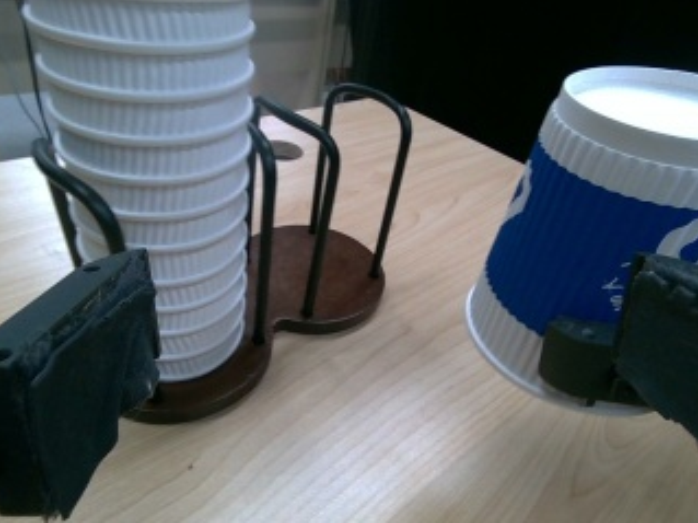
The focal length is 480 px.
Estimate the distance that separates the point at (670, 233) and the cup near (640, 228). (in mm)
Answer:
7
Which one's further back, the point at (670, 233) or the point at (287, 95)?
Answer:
point at (287, 95)
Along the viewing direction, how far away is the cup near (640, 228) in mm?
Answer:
128
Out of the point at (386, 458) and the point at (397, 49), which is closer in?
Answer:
point at (386, 458)
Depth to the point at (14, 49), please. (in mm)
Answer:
1206
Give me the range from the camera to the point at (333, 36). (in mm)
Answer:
1844
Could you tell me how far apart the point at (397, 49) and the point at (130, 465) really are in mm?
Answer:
1568
